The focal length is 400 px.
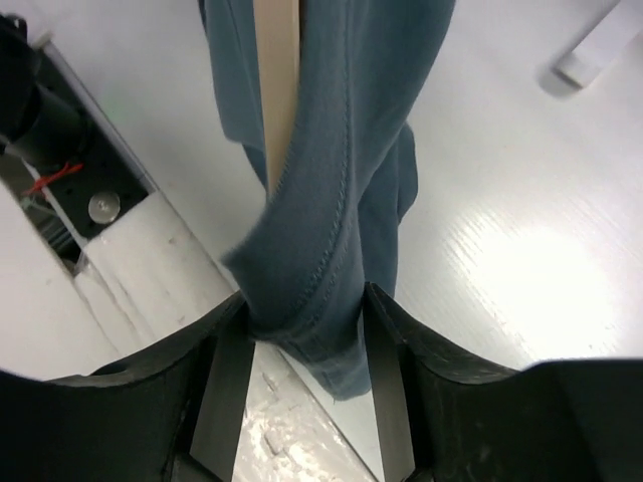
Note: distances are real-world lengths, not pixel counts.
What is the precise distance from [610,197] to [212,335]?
352 millimetres

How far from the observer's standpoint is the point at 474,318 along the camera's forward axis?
0.318 meters

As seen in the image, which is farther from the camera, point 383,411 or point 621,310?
point 621,310

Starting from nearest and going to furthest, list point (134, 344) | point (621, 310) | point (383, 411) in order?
point (383, 411) → point (621, 310) → point (134, 344)

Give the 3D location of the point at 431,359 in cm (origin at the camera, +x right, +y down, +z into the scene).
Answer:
(2.1, 2.3, 7.9)

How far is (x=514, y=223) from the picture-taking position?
326 millimetres

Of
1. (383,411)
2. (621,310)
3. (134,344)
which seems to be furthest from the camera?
(134,344)

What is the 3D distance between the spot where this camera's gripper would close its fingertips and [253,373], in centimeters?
20.6

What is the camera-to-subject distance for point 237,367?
116mm

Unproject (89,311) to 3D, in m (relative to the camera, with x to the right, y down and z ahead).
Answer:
(-0.212, 0.062, 0.357)

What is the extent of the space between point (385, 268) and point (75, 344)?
0.930 ft

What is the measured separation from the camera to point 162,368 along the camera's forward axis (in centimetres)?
7.5

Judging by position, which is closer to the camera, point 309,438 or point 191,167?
point 309,438

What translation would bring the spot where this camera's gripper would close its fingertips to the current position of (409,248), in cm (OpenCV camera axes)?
(7.7, -1.5, 18.2)

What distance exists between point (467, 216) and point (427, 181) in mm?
45

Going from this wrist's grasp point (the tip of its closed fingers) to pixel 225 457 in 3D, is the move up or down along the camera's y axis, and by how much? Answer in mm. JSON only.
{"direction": "down", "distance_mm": 36}

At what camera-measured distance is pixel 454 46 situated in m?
0.355

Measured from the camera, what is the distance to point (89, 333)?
35.4cm

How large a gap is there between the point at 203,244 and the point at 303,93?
281mm

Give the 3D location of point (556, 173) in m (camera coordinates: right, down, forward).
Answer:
(0.195, -0.059, 0.329)

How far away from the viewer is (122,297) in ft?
1.147

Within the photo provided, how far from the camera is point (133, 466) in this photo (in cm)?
6.0

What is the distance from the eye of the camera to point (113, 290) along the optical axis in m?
0.352

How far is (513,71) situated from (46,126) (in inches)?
15.56

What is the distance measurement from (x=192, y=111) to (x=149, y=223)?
11.1cm

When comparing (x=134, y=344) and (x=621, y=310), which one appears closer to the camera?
(x=621, y=310)

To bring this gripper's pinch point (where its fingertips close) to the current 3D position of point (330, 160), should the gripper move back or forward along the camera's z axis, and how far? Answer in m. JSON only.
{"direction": "back", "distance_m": 0.050}
